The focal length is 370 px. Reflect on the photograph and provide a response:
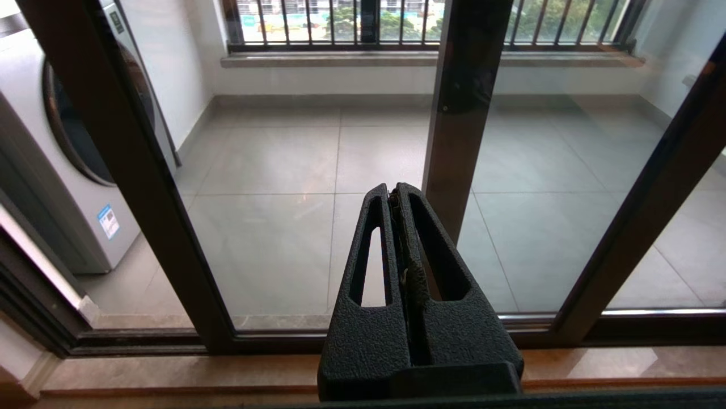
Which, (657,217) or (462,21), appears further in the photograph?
(657,217)

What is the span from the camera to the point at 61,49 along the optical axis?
1.531ft

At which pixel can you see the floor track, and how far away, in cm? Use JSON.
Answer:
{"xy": [170, 339], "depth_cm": 105.1}

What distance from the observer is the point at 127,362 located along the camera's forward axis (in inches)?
39.92

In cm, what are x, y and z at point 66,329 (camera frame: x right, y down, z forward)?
(-81.7, 35.5, 100.3)

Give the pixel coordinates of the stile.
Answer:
[131, 199]

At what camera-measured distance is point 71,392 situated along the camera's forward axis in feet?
3.11

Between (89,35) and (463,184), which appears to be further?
(463,184)

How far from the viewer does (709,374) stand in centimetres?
100.2

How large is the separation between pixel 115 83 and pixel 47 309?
30.66 inches

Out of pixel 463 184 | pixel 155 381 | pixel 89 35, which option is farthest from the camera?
pixel 155 381

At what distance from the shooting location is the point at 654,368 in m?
1.02

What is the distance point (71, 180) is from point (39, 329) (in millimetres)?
401

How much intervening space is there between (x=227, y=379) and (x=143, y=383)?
0.22m

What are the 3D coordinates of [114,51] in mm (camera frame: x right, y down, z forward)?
(-333, -201, 490)

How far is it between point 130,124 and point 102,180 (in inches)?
30.18

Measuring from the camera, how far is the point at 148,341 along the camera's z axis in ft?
3.46

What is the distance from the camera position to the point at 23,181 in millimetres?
971

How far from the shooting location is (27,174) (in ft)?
3.16
